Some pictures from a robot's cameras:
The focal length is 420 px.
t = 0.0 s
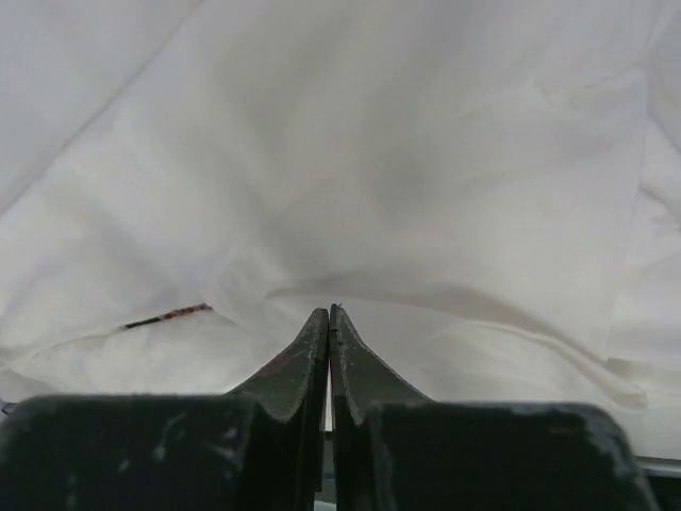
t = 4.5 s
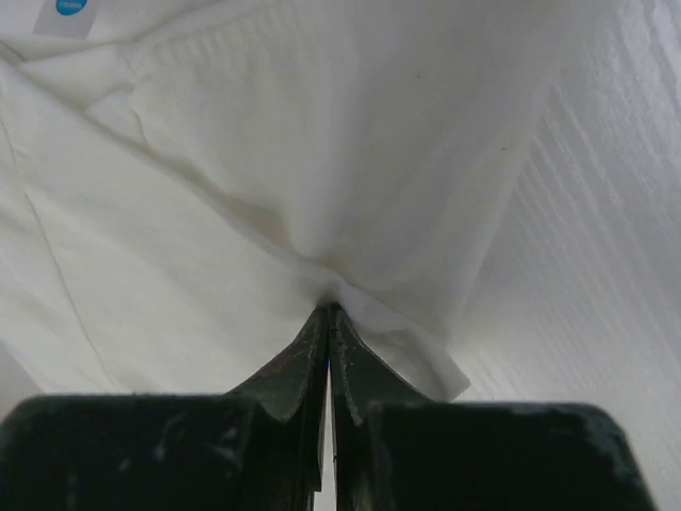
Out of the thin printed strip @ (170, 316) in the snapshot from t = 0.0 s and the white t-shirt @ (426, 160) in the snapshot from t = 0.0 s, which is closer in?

the white t-shirt

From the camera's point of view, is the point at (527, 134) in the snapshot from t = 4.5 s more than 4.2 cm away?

yes

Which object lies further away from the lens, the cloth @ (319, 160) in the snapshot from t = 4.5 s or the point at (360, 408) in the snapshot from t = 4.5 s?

the cloth @ (319, 160) in the snapshot from t = 4.5 s

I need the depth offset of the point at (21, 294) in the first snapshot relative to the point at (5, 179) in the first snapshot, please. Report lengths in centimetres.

around 11.2 cm

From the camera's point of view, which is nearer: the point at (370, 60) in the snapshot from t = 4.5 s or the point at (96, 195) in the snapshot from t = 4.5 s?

the point at (370, 60) in the snapshot from t = 4.5 s

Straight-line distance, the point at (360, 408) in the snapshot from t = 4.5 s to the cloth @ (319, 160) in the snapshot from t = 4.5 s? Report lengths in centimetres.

around 7.8 cm

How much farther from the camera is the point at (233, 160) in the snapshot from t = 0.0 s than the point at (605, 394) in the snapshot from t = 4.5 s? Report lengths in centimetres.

6.9 cm

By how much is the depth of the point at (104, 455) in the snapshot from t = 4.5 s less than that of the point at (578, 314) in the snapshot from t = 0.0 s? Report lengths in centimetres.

15.6 cm

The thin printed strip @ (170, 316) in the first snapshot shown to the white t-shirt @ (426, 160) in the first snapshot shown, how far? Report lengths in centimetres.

around 23.7 cm

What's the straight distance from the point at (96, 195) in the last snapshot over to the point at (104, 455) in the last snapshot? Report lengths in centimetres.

around 16.6 cm

